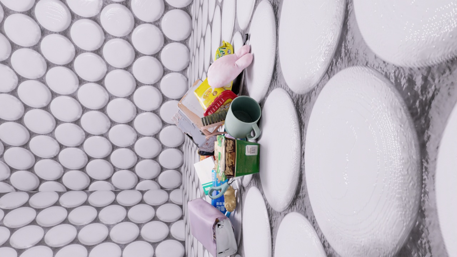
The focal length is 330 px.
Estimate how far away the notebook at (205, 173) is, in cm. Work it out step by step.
Edge pixels: (195, 163), (207, 194)
Real size ≈ 14.1 cm
Size in pixels = √((207 - 195)² + (194 - 163)²) = 33 px
Distance from the camera = focal length · real size / size in pixels = 330 · 14.1 / 33 = 141.0 cm
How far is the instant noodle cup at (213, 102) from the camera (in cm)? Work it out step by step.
Edge pixels: (206, 78), (205, 126)
Real size ≈ 15.3 cm
Size in pixels = √((206 - 205)² + (126 - 78)²) = 48 px
Distance from the camera = focal length · real size / size in pixels = 330 · 15.3 / 48 = 105.2 cm
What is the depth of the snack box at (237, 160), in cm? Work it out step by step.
Edge pixels: (222, 135), (222, 180)
Real size ≈ 12.1 cm
Size in pixels = 180 - 135 = 45 px
Distance from the camera = focal length · real size / size in pixels = 330 · 12.1 / 45 = 88.7 cm
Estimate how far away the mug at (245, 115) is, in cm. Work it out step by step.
Edge pixels: (242, 95), (242, 139)
Real size ≈ 11.7 cm
Size in pixels = 139 - 95 = 44 px
Distance from the camera = focal length · real size / size in pixels = 330 · 11.7 / 44 = 87.7 cm
